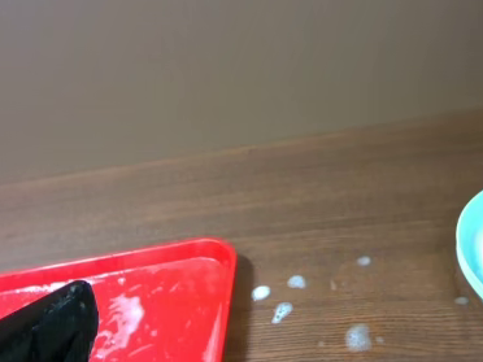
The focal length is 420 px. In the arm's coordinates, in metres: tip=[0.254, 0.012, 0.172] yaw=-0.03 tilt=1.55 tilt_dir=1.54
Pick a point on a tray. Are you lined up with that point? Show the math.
Tray: pixel (162, 286)
Going straight down, the gripper lands: below the image
Gap right in the image ≈ -0.167 m
Gap up in the image ≈ 0.226 m
Image right, in the arm's axes = (cos(yaw), sin(yaw)) = (cos(-0.03), sin(-0.03)) = (1.000, -0.030)
Image up, in the arm's axes = (-sin(yaw), cos(yaw)) = (0.030, 1.000)
Move = gap right × image right + gap up × image up = -0.167 × (1.000, -0.030) + 0.226 × (0.030, 1.000) = (-0.160, 0.231) m
Goal = tip + move = (0.254, 0.012) + (-0.160, 0.231) = (0.094, 0.243) m
Length of the move = √((-0.160)² + 0.231²) = 0.281 m
Lined up (within 0.02 m)? 0.281 ≥ 0.02, so no
